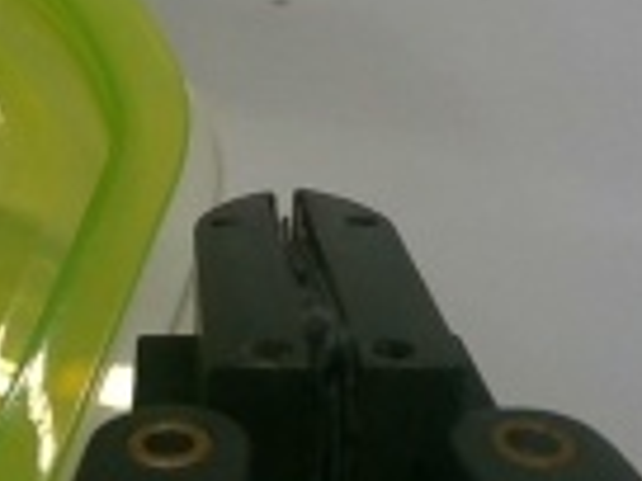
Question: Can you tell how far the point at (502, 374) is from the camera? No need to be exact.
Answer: 16 cm

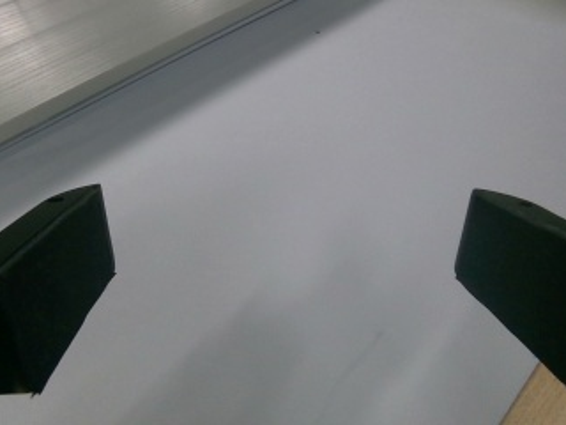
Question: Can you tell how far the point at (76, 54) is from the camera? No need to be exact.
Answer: 21 cm

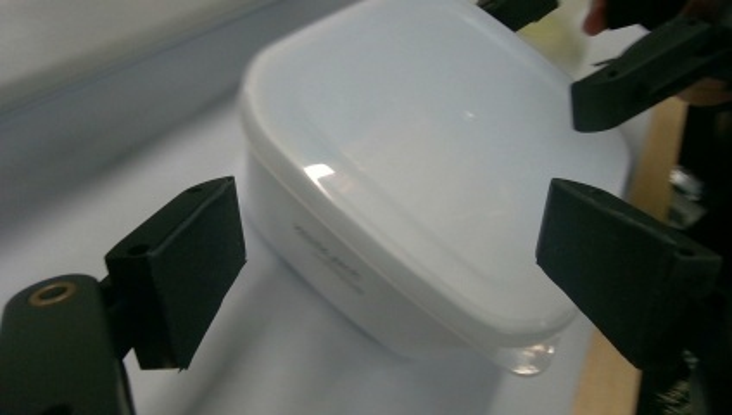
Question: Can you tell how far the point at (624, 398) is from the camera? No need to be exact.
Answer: 18 cm

